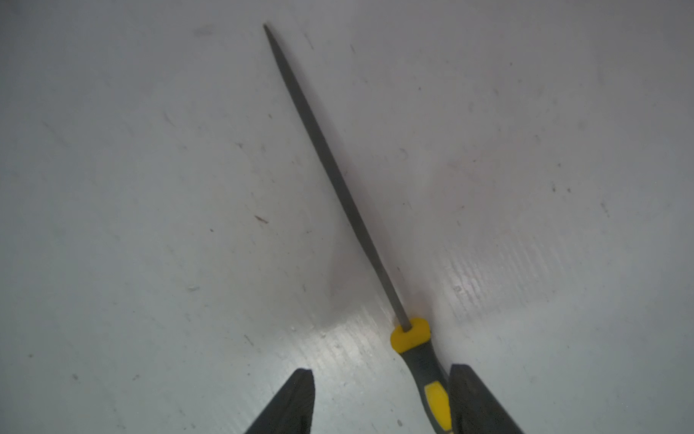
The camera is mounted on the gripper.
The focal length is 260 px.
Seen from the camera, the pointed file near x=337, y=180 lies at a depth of 3.9 inches.
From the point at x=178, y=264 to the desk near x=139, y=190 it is 1.2 inches.
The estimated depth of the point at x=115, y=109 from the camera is 3.8 inches.
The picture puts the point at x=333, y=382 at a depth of 4.4 inches.
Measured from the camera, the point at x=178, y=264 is 4.1 inches away.
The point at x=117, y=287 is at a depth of 4.2 inches.
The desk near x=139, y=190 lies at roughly 4.0 inches from the camera.
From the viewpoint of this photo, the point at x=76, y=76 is 3.7 inches away.
